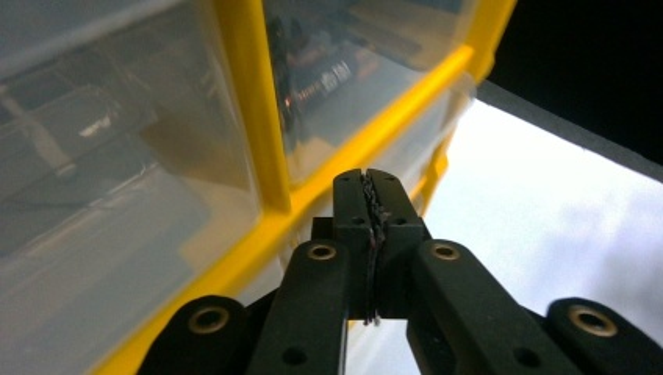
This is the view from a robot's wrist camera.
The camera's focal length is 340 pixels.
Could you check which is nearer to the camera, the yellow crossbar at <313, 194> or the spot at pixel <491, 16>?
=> The yellow crossbar at <313, 194>
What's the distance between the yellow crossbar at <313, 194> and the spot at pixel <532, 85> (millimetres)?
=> 1367 mm
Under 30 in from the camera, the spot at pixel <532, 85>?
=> No
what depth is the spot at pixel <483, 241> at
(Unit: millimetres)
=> 337 mm
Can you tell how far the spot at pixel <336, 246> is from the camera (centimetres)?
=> 7.6 cm
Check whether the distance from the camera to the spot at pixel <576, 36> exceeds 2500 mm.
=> No
